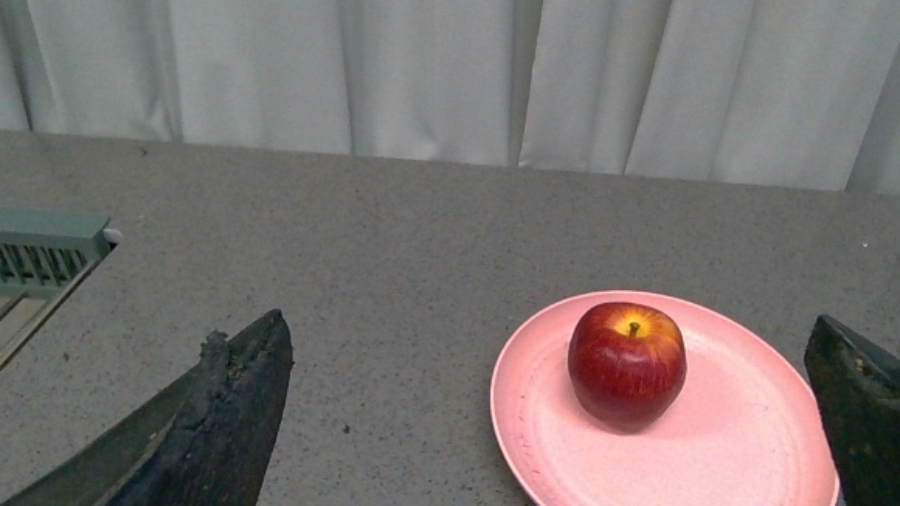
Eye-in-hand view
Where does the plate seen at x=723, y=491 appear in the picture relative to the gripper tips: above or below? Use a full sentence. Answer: The plate seen at x=723, y=491 appears below the gripper tips in the picture.
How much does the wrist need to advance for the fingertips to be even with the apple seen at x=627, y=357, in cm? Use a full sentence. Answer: The forward offset of the apple seen at x=627, y=357 from the gripper's fingertips along the gripper's pointing direction is 21.7 cm.
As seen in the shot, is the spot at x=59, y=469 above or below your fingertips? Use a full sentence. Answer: In the shot, the spot at x=59, y=469 is below the fingertips.
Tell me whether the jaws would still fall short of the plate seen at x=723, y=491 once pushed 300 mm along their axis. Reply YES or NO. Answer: NO
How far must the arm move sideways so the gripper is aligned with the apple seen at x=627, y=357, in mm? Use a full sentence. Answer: The lateral offset of the apple seen at x=627, y=357 from the gripper fingertips is 79 mm to the right.
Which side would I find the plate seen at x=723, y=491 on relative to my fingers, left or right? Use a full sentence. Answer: To center on the plate seen at x=723, y=491, the arm must translate right.
